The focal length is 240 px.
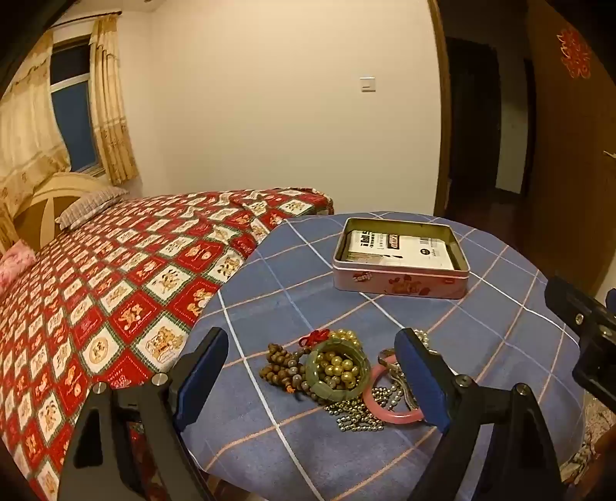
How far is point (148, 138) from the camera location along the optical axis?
5.260 ft

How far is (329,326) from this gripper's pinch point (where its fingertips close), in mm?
162

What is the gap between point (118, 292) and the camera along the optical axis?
357 millimetres

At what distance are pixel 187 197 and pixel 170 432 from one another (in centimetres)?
104.2

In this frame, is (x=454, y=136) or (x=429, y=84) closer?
(x=429, y=84)

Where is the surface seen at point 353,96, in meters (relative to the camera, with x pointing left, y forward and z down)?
(-0.264, 1.157, -1.030)

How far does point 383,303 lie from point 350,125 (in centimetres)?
134.7

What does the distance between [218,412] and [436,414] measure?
206 mm

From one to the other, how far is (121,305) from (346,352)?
39.6 cm

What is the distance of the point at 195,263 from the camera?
42.6cm

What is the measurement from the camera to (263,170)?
1.664 metres

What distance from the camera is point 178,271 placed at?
1.328 ft

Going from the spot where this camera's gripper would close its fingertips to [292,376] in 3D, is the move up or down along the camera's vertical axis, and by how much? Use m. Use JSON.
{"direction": "down", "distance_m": 0.074}

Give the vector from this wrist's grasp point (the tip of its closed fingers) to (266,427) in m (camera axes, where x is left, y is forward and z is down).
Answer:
(0.040, 0.047, 0.113)

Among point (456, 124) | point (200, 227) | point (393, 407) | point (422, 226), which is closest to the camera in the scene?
point (393, 407)

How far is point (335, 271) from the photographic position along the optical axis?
1.074 ft

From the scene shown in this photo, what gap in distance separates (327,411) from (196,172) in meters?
2.210

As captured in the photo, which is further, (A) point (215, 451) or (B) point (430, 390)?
(A) point (215, 451)

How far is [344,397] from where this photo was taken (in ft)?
0.593

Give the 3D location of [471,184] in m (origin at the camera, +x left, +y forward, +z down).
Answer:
(-2.073, 2.395, -1.036)

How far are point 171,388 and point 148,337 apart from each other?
302 millimetres

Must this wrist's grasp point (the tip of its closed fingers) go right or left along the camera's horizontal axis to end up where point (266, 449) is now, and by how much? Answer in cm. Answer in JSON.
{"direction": "left", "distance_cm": 3.8}

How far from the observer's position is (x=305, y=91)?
1229 millimetres

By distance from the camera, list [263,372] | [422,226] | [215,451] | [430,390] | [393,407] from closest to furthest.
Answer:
[430,390] → [215,451] → [393,407] → [263,372] → [422,226]

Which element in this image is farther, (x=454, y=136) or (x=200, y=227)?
(x=454, y=136)

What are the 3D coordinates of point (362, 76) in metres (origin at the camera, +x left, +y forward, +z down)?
(-0.316, 1.058, -1.134)

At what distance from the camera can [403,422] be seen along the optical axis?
157 mm
